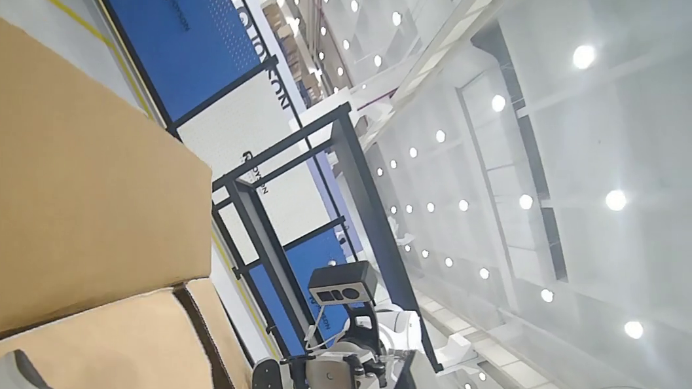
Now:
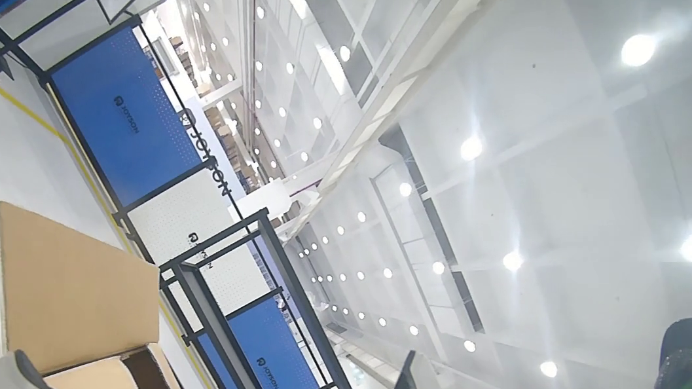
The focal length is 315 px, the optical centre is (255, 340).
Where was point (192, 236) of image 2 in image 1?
[247, 154]
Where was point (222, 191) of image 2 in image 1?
[282, 103]
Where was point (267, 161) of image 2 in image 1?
[333, 67]
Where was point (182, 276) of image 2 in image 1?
[237, 195]
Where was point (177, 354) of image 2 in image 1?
[228, 289]
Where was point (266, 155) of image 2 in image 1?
[332, 60]
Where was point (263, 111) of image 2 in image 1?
[331, 6]
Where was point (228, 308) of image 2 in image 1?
[285, 237]
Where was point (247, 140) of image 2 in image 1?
[310, 42]
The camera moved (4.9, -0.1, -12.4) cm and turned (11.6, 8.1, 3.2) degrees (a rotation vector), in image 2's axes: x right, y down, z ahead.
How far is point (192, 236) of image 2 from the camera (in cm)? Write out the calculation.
Same point in image 1: (247, 154)
Lens distortion: small
With the camera's turn undone = (247, 154) rotated by (-11.6, -8.1, -3.2) degrees = (197, 232)
Parallax in x = 197 − 192 = 5 px, too small to triangulate
Estimated depth ≈ 301.8 cm
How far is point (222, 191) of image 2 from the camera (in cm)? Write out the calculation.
Same point in image 1: (282, 103)
Lens distortion: too large to triangulate
Estimated depth ≈ 299.2 cm
